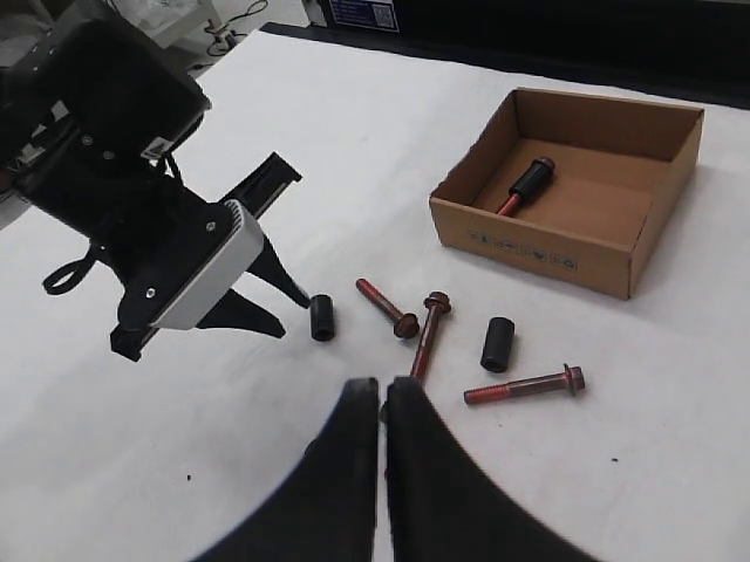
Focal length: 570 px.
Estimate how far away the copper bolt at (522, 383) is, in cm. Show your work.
True size ≈ 6.5 cm
Edges: (476, 388), (582, 378)
Apparent size = √((582 - 476)² + (388 - 378)²) = 106 px
Depth = focal length · true size / apparent size = 570 · 6.5 / 106 = 35.0 cm
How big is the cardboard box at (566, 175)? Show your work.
True size ≈ 15.7 cm
Edges: (471, 148), (673, 207)
Apparent size = √((673 - 471)² + (207 - 148)²) = 210 px
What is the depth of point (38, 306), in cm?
56.5
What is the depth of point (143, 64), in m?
0.253
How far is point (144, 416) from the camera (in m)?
0.440
